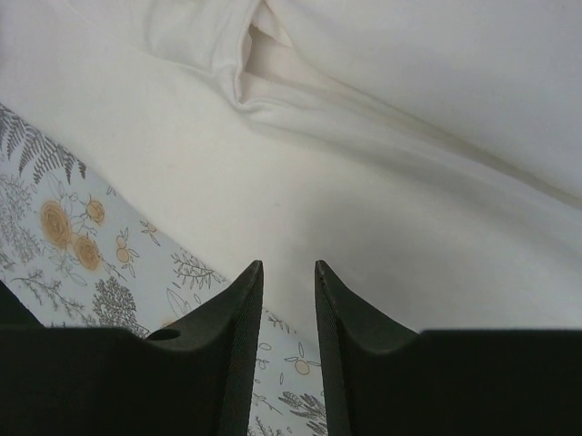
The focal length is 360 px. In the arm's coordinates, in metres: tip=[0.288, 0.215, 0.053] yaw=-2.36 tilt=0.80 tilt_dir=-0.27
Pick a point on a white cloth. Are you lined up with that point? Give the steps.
White cloth: pixel (439, 235)
Where the gripper would land if it went straight down: (322, 246)
Error right in the image: about 0.055 m
Error up in the image: about 0.012 m
Image right, in the arm's axes = (cos(yaw), sin(yaw)) = (cos(-2.36), sin(-2.36)) = (-0.710, -0.704)
Image up, in the arm's axes = (-sin(yaw), cos(yaw)) = (0.704, -0.710)
Move = error right * image right + error up * image up = 0.055 * (-0.710, -0.704) + 0.012 * (0.704, -0.710) = (-0.031, -0.047) m
Target = tip + move = (0.288, 0.215) + (-0.031, -0.047) = (0.257, 0.168) m
Length of the move = sqrt((-0.031)^2 + (-0.047)^2) = 0.056 m
Lined up (within 0.02 m)? 0.056 >= 0.02, so no
